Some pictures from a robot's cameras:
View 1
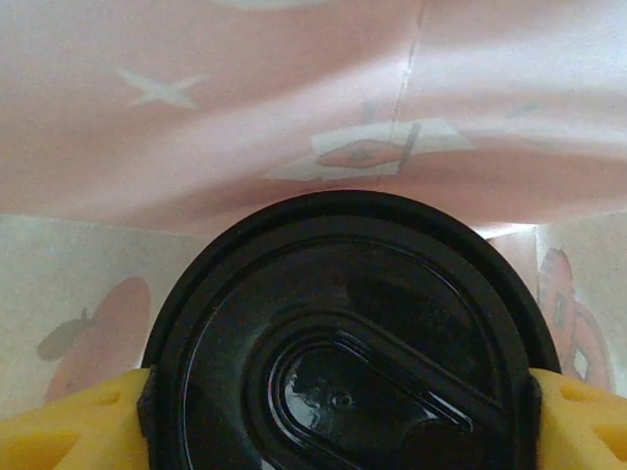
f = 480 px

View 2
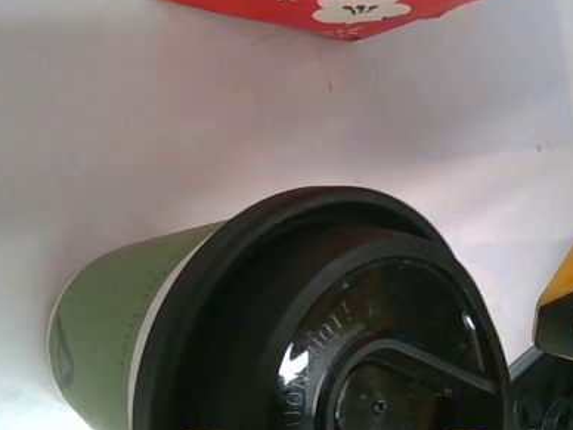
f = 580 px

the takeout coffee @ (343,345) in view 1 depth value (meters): 0.091
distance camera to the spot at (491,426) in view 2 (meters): 0.127
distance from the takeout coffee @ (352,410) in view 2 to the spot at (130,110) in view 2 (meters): 0.149
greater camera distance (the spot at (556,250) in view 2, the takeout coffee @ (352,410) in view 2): spot at (556,250) in view 2
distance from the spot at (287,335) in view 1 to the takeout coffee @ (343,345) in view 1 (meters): 0.011
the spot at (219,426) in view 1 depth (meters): 0.092
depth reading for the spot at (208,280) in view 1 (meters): 0.095
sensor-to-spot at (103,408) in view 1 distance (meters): 0.079
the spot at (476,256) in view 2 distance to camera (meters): 0.342
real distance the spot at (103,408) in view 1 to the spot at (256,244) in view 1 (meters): 0.038
